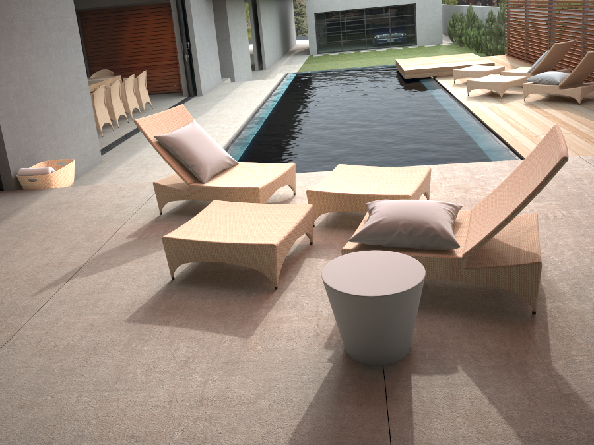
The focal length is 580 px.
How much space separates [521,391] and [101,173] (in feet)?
21.1

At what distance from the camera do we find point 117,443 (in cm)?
241

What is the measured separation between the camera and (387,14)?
2898 cm

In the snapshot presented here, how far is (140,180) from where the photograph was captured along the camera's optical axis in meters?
7.17

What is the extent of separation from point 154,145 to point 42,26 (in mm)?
3193

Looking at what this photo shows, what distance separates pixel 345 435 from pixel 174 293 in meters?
1.60

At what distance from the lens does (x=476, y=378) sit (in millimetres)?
2604

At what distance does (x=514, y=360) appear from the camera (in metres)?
2.69

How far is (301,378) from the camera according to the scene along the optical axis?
270 cm

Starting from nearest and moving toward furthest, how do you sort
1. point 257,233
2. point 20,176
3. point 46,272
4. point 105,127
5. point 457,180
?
point 257,233 → point 46,272 → point 457,180 → point 20,176 → point 105,127

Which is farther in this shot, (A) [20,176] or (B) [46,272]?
(A) [20,176]

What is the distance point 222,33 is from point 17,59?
11.8 metres

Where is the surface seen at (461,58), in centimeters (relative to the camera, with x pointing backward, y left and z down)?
(-1435, -412, -410)

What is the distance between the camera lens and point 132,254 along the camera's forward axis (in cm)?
419

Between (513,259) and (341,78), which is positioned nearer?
(513,259)

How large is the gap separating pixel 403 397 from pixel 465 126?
652 centimetres

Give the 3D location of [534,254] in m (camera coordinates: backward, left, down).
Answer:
(-3.02, -1.20, 0.16)

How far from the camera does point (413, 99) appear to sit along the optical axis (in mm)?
10833

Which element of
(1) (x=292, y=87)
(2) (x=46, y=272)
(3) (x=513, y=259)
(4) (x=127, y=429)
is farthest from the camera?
(1) (x=292, y=87)

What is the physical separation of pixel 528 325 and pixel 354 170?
6.90 feet

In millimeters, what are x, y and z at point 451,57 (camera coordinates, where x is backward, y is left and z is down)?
(-14682, -3962, -4215)

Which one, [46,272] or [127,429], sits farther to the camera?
[46,272]

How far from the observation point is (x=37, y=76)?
6.56 metres
